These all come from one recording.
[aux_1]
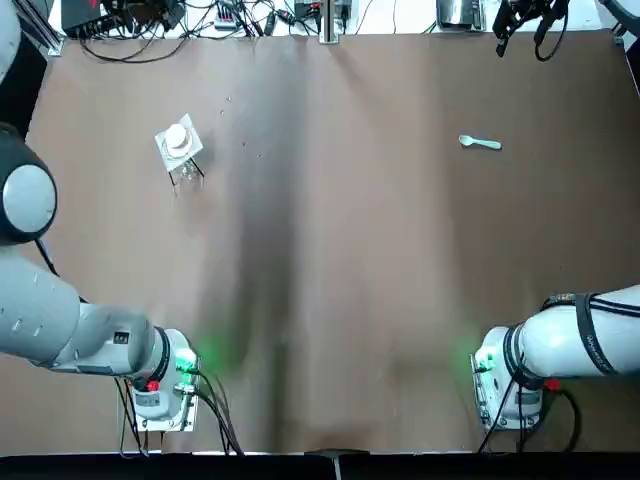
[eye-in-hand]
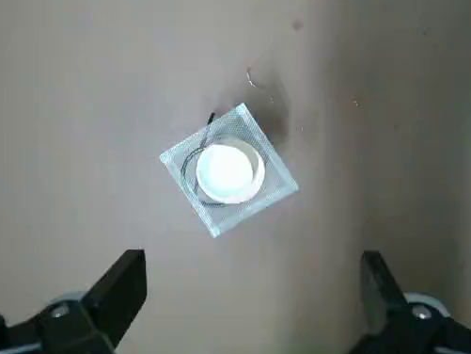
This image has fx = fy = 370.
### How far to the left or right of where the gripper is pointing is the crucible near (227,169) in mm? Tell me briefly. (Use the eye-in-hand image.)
Approximately 52 millimetres to the left.

